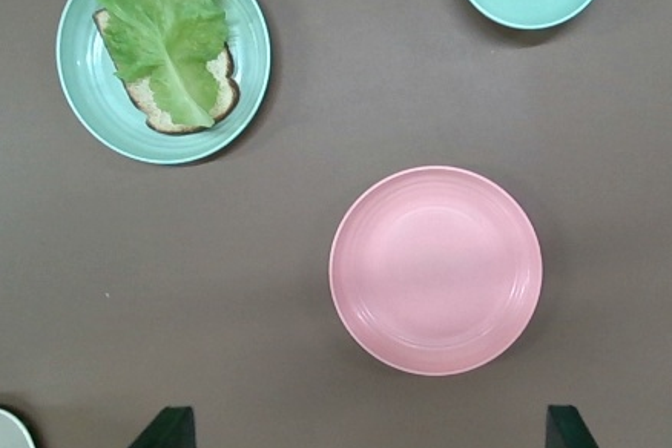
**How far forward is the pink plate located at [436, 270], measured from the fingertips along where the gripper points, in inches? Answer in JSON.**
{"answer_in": 16}

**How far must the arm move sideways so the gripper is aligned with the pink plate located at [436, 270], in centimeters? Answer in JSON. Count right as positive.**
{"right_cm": 4}

